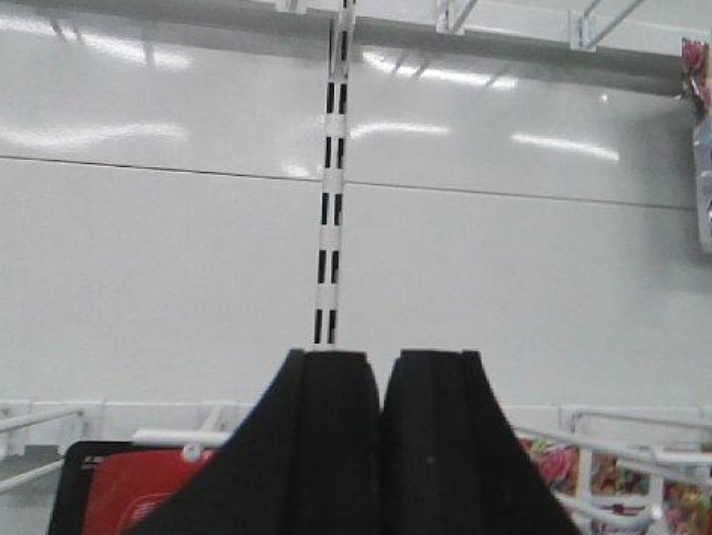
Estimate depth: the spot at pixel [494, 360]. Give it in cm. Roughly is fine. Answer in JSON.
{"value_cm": 63}

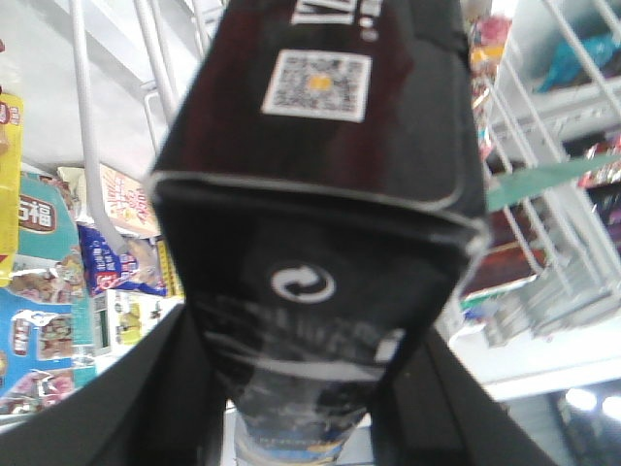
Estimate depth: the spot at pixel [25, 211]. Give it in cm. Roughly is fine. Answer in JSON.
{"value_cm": 57}

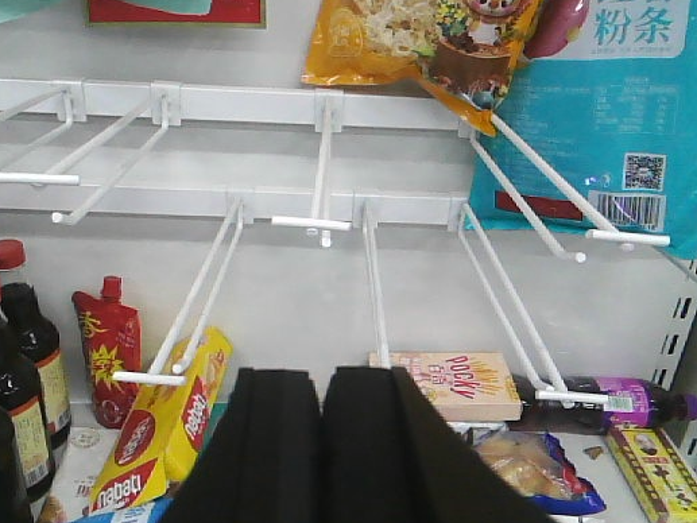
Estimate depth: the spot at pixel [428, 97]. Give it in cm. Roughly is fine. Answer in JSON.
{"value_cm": 61}

